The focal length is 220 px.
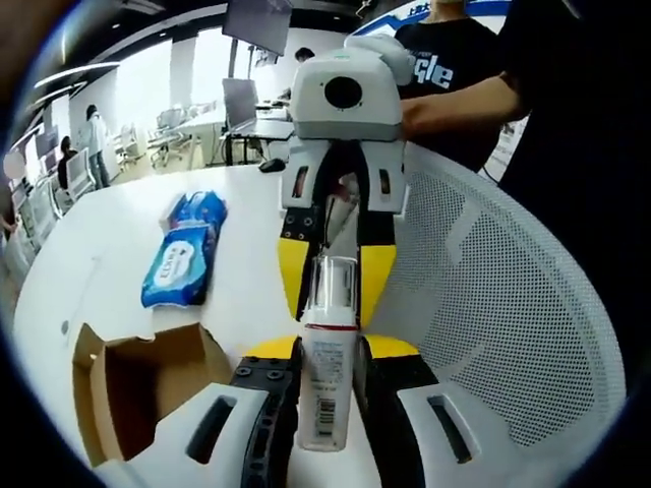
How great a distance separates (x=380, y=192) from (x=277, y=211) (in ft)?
1.353

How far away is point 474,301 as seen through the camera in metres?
0.178

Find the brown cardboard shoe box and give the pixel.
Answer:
[132, 376]

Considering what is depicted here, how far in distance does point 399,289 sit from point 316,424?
20.9cm

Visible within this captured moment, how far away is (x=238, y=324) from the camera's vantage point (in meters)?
0.278

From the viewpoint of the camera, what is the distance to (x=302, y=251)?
0.124m

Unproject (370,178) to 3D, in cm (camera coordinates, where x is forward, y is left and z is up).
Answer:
(13.6, -2.5, 4.2)

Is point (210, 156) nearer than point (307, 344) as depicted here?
No

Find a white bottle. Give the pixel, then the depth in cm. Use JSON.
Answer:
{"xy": [328, 397], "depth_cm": 8.6}

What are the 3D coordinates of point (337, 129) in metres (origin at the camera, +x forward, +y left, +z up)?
(0.132, -0.003, 0.076)

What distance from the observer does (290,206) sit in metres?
0.136

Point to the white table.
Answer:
(102, 254)

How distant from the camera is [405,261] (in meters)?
0.263

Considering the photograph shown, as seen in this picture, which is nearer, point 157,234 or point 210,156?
point 157,234

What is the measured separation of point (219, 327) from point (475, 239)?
0.351 m

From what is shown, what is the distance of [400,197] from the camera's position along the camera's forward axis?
13.1 cm

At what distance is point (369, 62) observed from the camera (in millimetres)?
92

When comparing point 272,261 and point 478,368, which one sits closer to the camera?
point 478,368

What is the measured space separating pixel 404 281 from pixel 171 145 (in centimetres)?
420.6

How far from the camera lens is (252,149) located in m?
2.171
